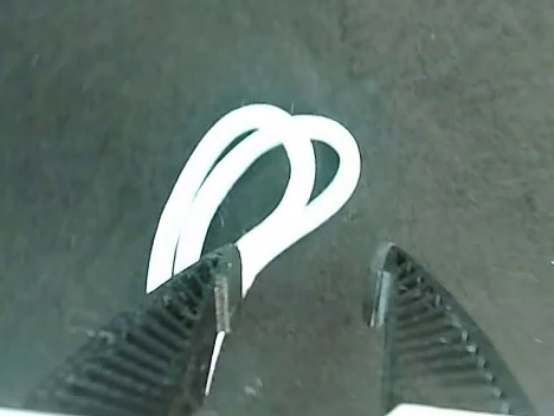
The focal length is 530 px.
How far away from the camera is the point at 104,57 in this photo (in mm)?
141

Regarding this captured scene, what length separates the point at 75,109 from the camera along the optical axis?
0.15 m

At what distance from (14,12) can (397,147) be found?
108mm

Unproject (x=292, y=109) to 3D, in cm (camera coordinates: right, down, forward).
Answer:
(0.4, -2.7, 14.7)

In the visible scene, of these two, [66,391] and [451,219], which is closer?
[66,391]

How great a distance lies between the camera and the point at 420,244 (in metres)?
0.17

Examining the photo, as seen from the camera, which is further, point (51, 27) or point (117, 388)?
point (51, 27)

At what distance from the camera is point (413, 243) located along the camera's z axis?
16.5 centimetres

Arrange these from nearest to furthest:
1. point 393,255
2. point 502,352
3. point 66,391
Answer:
point 66,391, point 393,255, point 502,352

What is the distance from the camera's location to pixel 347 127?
148 millimetres

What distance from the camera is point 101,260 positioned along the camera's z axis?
17.0 cm

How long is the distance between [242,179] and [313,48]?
0.04 metres

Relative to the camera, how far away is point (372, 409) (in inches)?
7.70

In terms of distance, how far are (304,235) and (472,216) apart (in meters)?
0.05

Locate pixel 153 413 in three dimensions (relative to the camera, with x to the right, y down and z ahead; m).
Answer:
(-0.020, 0.033, 0.087)

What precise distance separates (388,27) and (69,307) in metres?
0.13

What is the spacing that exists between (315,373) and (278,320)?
26mm

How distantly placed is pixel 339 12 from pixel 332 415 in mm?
140

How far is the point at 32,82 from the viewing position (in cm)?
14.5

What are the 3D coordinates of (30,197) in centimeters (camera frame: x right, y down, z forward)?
(-7.4, -0.3, 16.0)

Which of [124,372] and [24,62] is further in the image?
[24,62]

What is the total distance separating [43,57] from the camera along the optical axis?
0.465 ft

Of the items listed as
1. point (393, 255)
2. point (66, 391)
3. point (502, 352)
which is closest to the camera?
point (66, 391)
